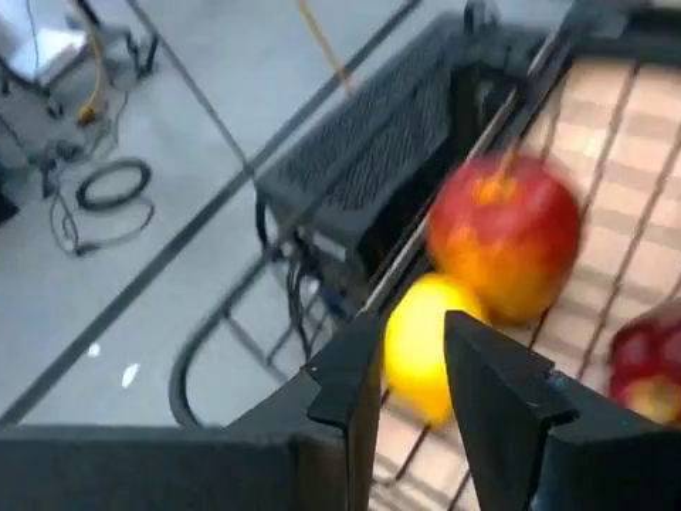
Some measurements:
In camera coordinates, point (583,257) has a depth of 25.8 cm.
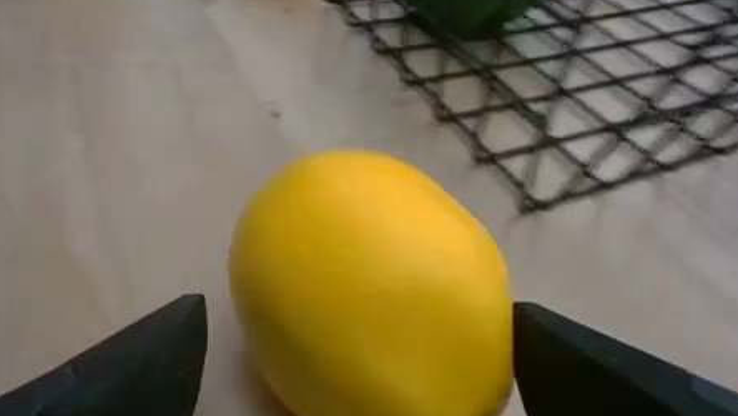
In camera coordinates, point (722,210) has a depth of 19.4 cm.
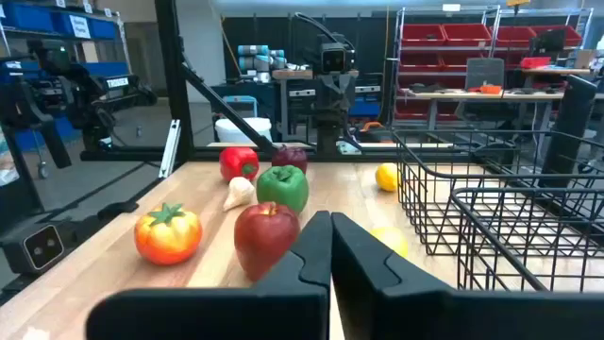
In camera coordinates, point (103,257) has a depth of 39.9 cm.
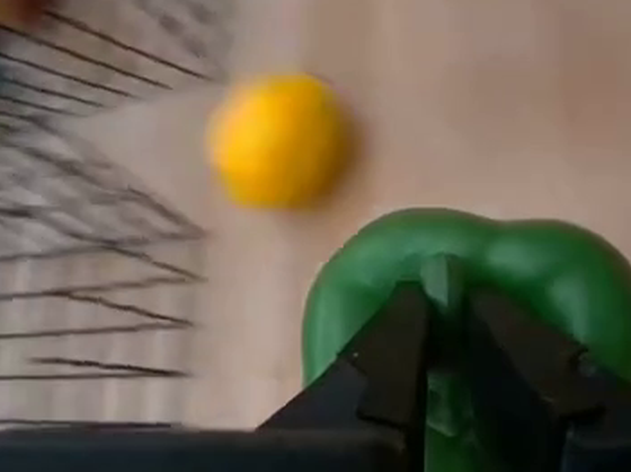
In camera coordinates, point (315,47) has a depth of 33.3 cm.
